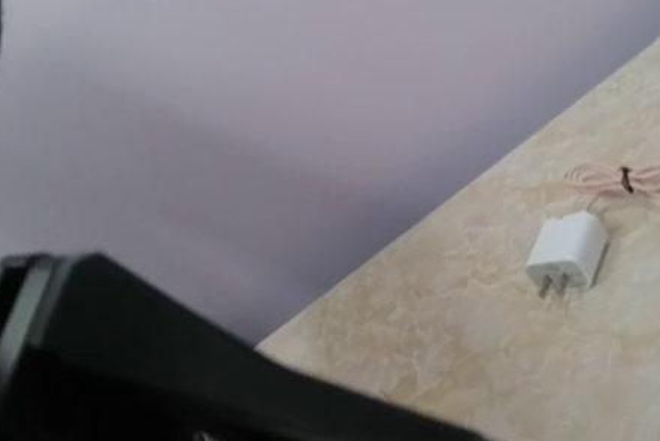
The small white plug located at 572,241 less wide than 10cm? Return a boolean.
true
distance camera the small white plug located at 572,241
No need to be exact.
The picture puts the small white plug located at 572,241 at a depth of 47cm.
